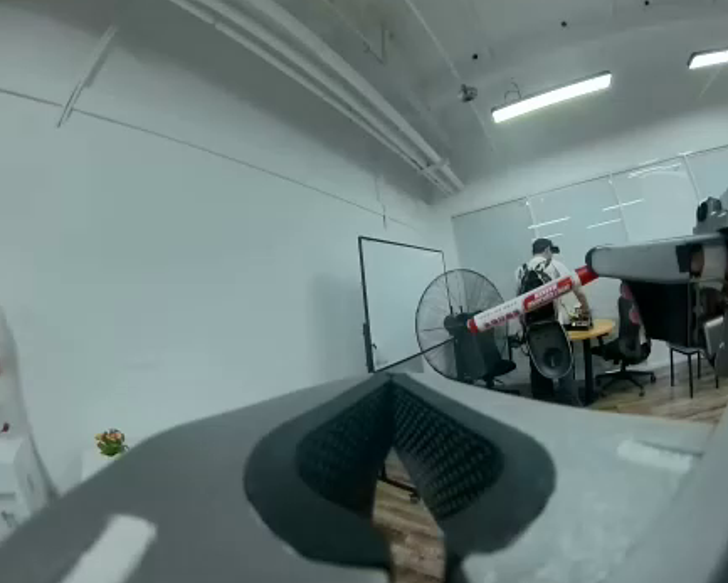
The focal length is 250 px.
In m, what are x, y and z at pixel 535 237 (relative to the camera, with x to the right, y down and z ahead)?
(2.029, -0.582, 2.567)

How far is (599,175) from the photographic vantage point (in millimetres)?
2018

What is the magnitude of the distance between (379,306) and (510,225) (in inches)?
86.24

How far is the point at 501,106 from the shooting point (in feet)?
5.49

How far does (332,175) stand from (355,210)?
14.26 inches

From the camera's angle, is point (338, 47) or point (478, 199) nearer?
point (338, 47)

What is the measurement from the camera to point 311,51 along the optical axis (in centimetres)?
105.7

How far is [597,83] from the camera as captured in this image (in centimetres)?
115.7

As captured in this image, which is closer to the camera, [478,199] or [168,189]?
[168,189]

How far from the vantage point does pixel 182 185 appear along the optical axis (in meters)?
1.05

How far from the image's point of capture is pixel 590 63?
55.75 inches

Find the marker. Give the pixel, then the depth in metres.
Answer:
(527, 303), 0.180 metres

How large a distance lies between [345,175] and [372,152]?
0.67 metres

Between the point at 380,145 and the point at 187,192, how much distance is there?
223.0 centimetres

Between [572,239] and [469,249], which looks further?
[469,249]

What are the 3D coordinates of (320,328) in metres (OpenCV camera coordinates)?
(-0.286, 0.245, 1.676)

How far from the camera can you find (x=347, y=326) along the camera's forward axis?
6.144 feet

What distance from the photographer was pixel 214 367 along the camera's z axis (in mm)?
1137
